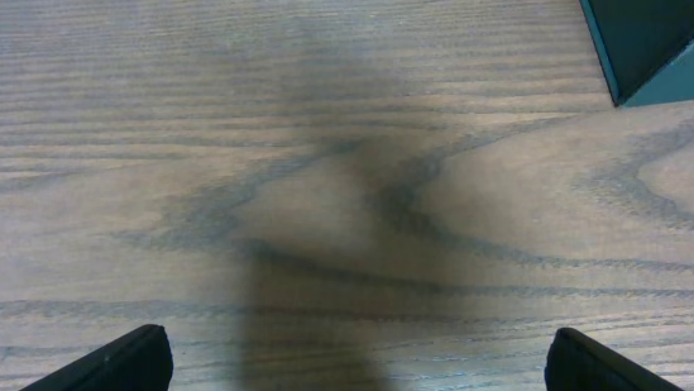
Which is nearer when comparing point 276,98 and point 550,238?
point 550,238

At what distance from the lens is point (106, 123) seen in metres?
0.218

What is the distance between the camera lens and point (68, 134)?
0.217 m

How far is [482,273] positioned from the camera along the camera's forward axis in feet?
0.606

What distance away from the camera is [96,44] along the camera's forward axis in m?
0.233

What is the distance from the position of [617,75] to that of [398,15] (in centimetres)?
11.7

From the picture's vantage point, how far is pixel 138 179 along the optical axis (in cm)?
20.7

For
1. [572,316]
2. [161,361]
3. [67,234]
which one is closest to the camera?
[161,361]

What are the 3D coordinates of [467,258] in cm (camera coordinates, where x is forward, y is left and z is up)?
(18.7, -5.5, -2.9)

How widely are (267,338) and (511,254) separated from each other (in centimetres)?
11.7

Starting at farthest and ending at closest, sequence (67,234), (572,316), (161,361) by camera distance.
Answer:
1. (67,234)
2. (572,316)
3. (161,361)

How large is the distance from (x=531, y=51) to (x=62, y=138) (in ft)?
0.826

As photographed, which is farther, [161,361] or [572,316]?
[572,316]

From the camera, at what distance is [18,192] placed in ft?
0.684

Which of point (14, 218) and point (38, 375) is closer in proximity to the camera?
point (38, 375)

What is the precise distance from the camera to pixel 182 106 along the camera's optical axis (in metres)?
0.218

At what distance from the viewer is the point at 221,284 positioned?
0.190 meters

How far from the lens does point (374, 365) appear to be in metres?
0.176

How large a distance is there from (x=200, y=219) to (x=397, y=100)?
0.377ft

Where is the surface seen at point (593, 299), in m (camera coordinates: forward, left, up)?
(0.179, -0.110, -0.046)

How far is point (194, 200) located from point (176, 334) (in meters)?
0.063

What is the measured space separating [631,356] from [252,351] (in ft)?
0.539

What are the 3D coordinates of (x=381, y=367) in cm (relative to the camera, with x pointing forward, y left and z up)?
(17.6, -1.5, -7.4)
